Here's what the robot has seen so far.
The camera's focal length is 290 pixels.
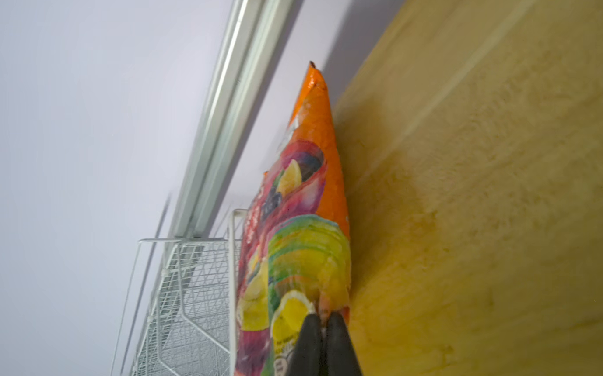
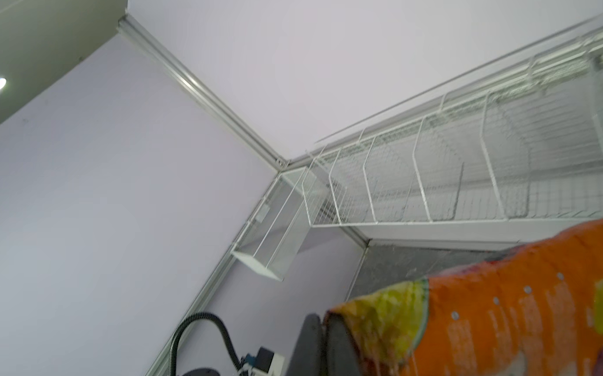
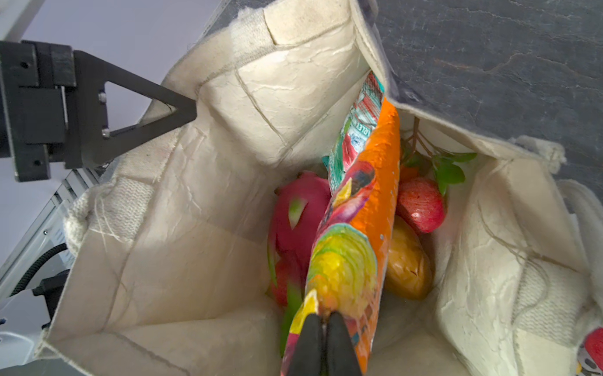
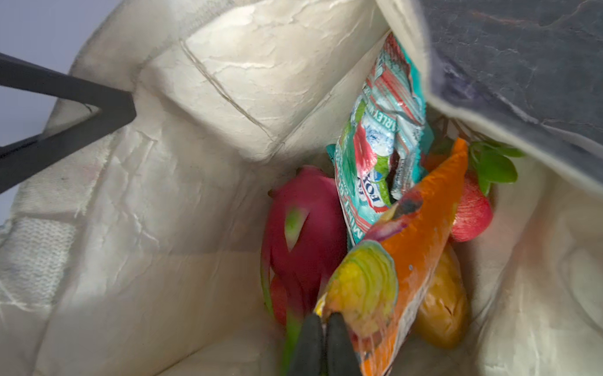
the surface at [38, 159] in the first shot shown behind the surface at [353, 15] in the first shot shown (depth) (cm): 4.0
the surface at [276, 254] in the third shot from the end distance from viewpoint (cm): 73.4
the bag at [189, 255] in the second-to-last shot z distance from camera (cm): 26.2
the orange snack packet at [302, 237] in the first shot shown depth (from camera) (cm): 11.4
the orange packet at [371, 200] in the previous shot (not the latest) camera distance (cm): 11.9
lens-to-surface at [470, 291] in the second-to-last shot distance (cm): 20.2
